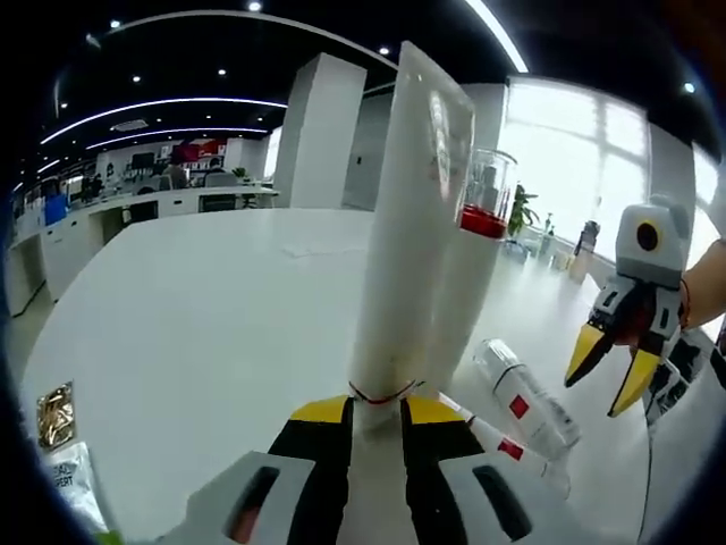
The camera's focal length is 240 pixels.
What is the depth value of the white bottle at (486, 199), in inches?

~4.7 in

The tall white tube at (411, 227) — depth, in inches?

~3.1 in

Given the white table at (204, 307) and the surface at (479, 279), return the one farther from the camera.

The white table at (204, 307)

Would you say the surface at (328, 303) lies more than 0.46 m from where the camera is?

No

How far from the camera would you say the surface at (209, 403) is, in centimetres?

~11.5 cm

